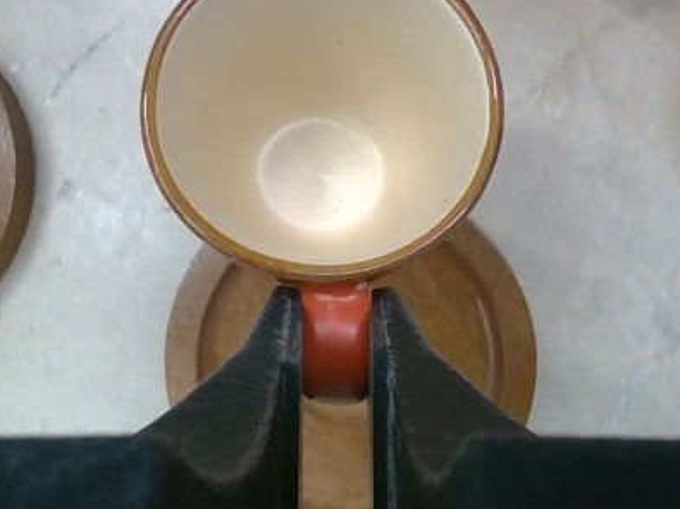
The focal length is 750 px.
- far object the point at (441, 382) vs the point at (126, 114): the point at (126, 114)
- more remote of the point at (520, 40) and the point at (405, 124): the point at (520, 40)
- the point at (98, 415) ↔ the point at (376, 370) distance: 0.16 m
